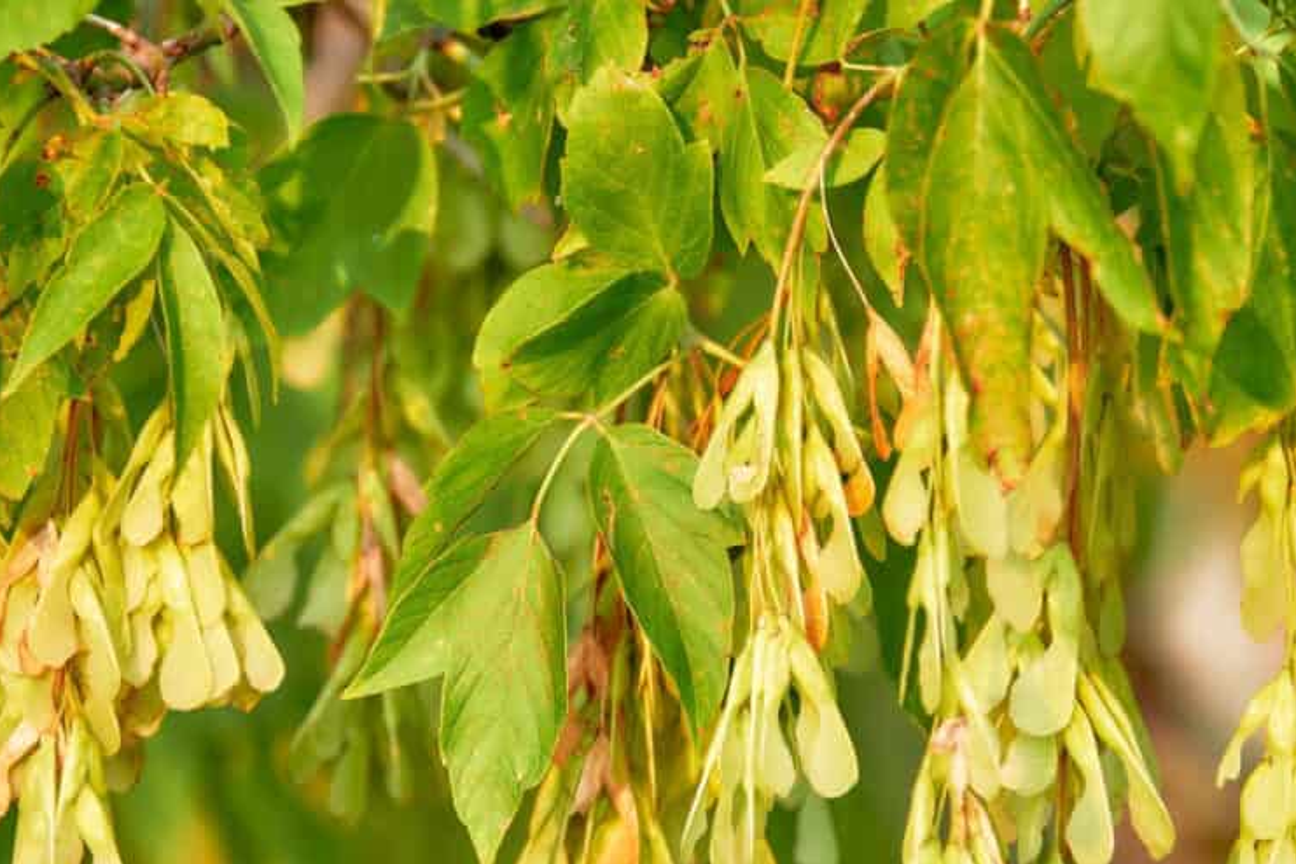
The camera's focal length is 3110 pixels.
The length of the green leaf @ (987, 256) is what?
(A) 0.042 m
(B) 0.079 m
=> B
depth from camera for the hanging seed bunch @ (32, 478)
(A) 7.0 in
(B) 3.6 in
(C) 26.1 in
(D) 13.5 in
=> C
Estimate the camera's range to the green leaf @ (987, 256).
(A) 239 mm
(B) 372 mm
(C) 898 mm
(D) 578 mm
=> D
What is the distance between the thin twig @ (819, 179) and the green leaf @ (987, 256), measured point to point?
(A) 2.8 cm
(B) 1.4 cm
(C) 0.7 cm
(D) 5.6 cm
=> D
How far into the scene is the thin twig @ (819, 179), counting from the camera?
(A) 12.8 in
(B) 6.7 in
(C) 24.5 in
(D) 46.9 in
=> C
